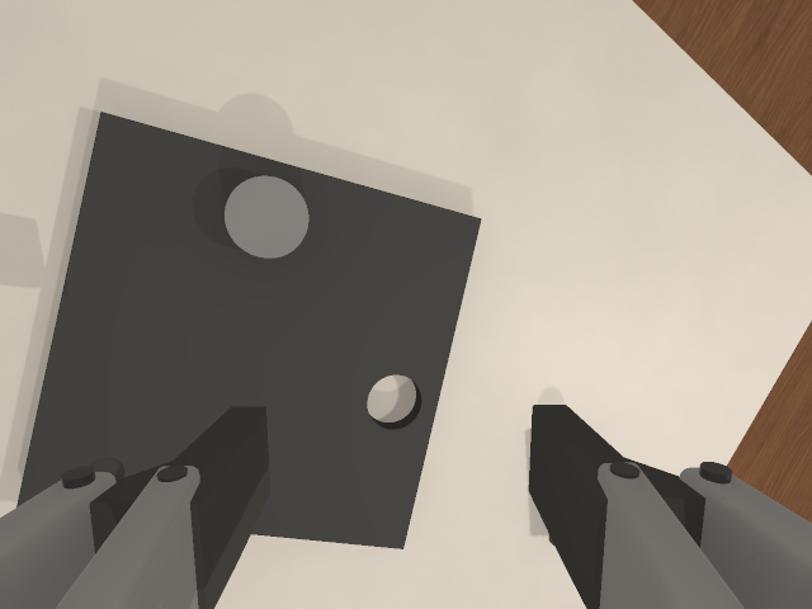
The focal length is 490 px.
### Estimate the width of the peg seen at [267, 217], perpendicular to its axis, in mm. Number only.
37

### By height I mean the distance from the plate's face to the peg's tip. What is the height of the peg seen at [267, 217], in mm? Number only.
16

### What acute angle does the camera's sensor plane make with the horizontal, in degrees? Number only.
14

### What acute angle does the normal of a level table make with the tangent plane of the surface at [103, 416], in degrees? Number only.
90

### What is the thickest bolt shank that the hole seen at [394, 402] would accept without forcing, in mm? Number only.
29

